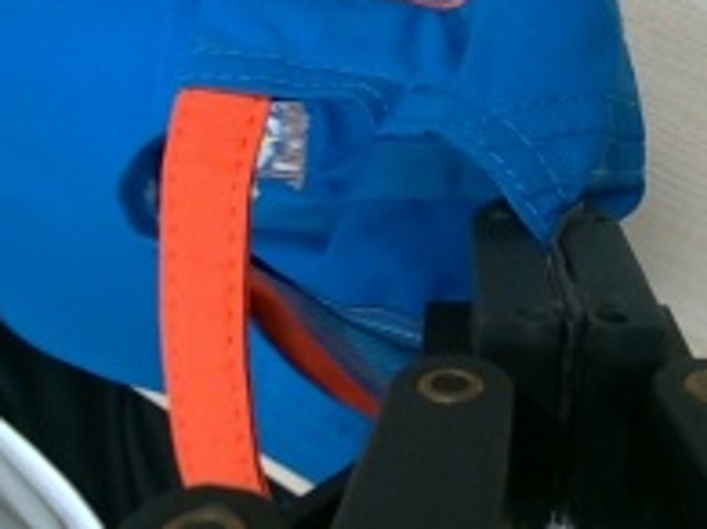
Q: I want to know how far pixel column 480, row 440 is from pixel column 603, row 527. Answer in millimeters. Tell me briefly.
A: I get 28 millimeters.
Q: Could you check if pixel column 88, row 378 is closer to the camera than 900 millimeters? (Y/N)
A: Y
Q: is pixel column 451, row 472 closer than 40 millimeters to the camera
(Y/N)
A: N
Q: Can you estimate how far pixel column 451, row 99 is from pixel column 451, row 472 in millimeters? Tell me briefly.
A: Close to 58 millimeters.
